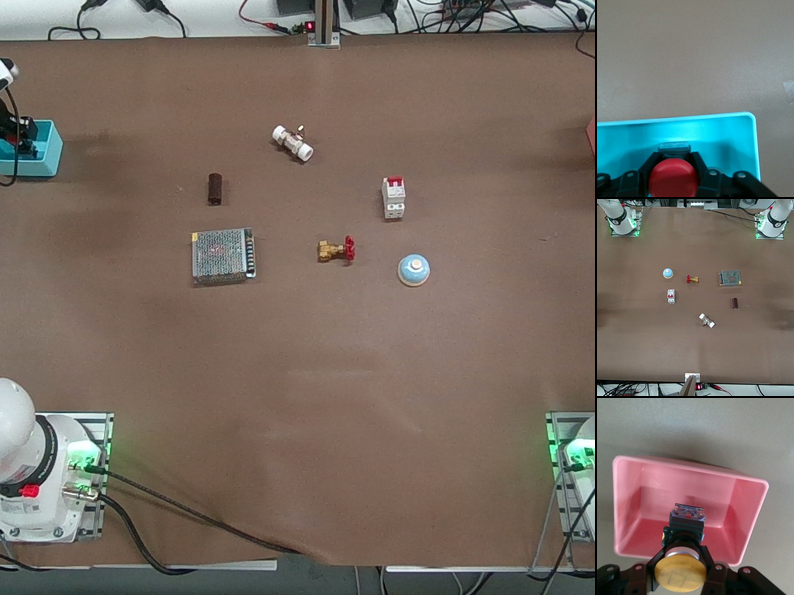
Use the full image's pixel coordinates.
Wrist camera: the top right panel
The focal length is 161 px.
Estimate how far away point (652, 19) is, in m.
0.206
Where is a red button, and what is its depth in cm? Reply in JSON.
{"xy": [673, 178], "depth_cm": 11.2}
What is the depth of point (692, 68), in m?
0.203
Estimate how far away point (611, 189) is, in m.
0.103
